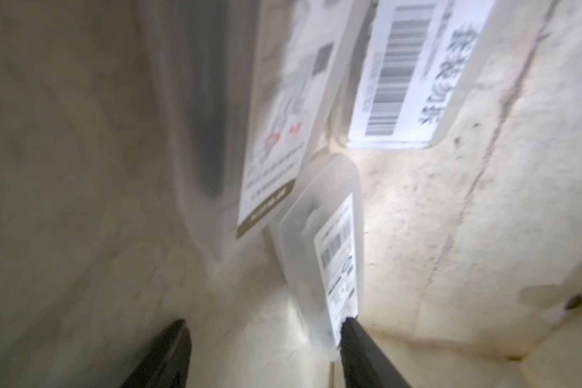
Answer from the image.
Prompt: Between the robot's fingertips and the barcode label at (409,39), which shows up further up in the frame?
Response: The barcode label at (409,39).

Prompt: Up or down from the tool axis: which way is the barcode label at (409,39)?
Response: Up.

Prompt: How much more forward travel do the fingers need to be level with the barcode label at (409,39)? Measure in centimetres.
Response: Around 1.7 cm.

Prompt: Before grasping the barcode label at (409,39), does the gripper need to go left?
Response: Nope.

